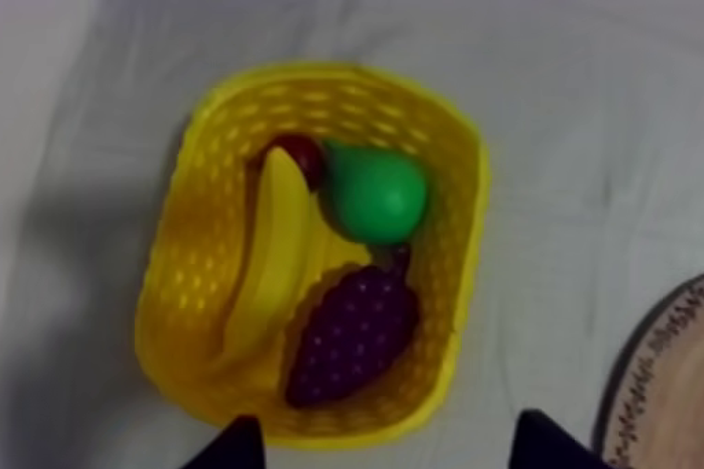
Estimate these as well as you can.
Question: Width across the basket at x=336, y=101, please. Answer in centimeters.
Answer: Somewhere near 18.7 centimeters.

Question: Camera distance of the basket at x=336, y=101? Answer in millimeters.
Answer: The basket at x=336, y=101 sits about 331 millimeters away.

